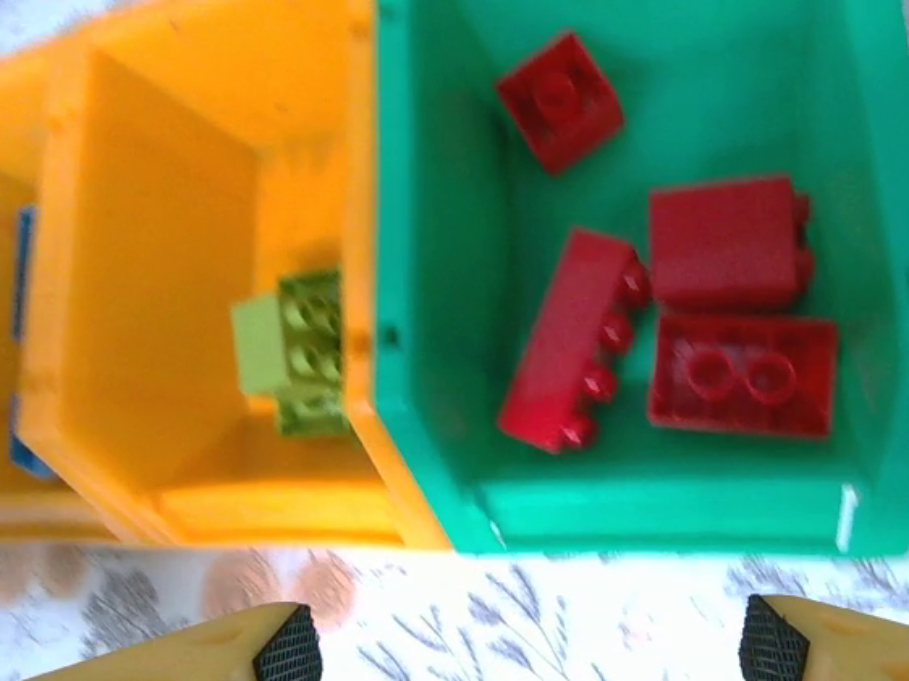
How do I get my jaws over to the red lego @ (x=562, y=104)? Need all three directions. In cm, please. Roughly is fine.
right: 1cm, up: 7cm and forward: 16cm

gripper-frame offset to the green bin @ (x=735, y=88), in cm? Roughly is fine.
right: 7cm, up: 7cm and forward: 16cm

